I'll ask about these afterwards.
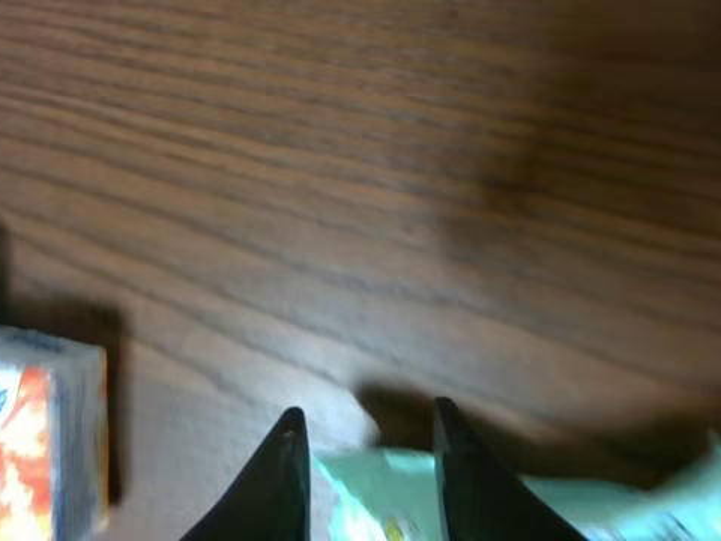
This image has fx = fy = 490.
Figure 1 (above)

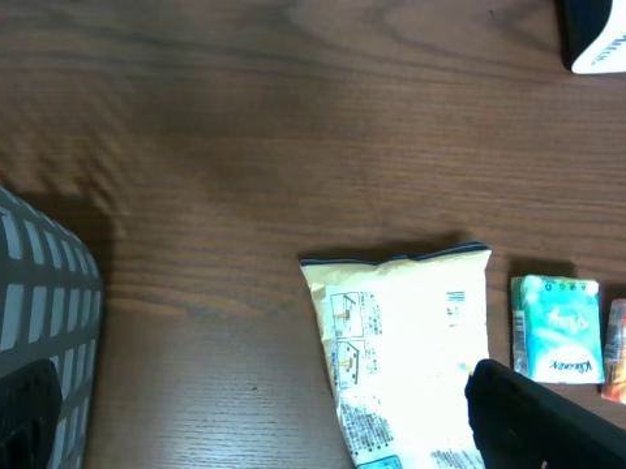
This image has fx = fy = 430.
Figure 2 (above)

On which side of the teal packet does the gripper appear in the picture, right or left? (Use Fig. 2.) left
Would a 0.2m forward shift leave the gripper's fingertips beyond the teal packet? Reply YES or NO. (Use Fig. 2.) YES
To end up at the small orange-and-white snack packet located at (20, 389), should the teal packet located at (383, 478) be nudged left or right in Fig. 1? left
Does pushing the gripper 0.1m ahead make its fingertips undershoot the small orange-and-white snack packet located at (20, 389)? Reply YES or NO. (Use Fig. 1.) NO
